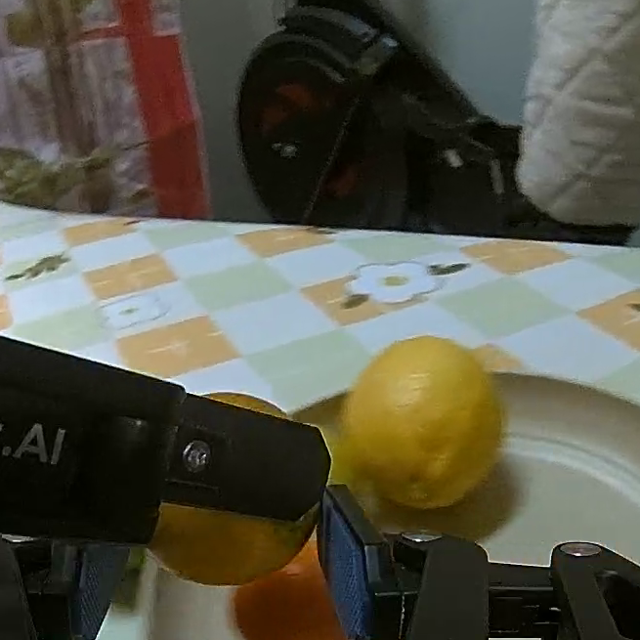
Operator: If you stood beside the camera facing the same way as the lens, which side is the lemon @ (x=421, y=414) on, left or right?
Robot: right
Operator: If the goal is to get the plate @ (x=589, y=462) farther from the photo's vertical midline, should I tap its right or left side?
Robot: left
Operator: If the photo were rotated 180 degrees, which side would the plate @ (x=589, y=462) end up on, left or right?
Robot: left
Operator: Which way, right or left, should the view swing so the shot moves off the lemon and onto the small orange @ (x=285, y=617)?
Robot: left
